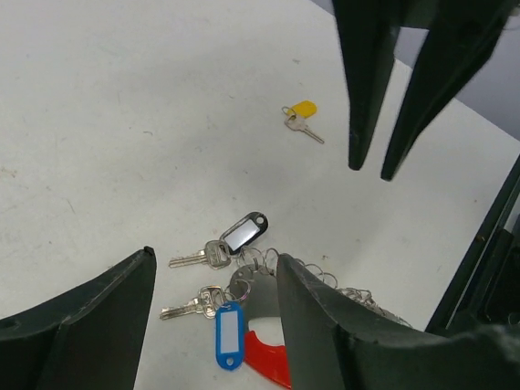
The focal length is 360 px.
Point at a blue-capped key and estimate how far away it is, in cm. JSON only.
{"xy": [229, 315], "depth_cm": 27.4}
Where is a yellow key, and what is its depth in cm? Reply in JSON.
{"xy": [306, 109], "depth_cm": 45.2}
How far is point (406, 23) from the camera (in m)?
0.18
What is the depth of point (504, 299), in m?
0.35
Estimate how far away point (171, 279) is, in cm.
28.9
